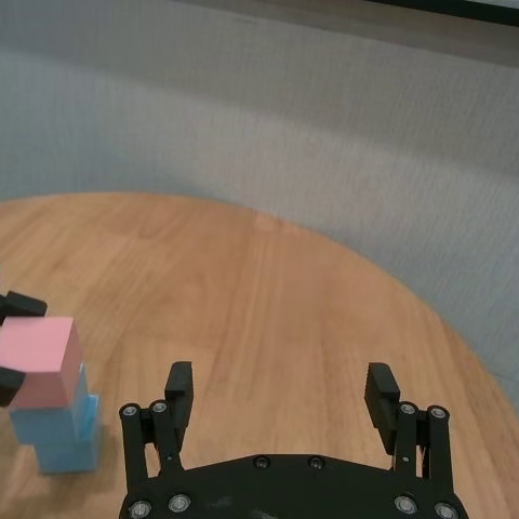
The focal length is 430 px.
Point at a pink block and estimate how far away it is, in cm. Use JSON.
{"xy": [39, 346], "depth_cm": 18.7}
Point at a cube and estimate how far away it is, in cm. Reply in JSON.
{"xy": [37, 424], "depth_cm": 21.3}
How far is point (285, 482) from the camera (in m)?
0.103
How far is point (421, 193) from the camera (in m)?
0.444
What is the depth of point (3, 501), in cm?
22.6
